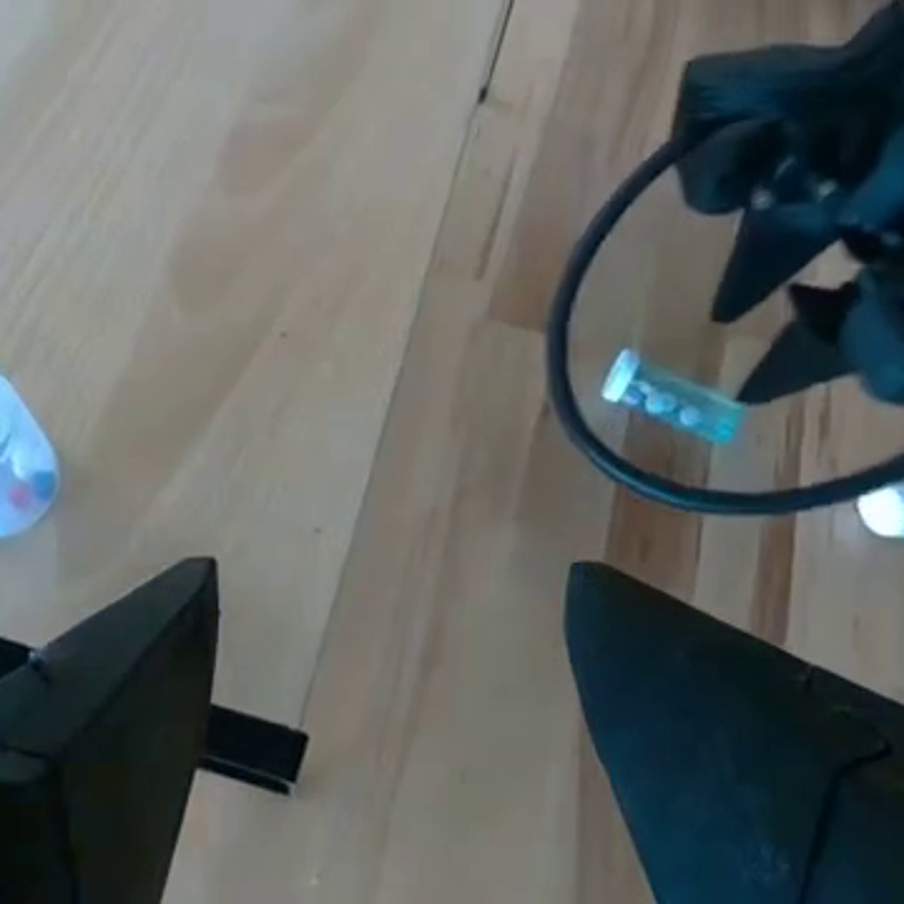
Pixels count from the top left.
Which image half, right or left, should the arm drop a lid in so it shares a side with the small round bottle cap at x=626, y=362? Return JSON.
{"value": "right"}
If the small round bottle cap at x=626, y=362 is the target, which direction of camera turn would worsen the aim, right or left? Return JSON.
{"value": "left"}
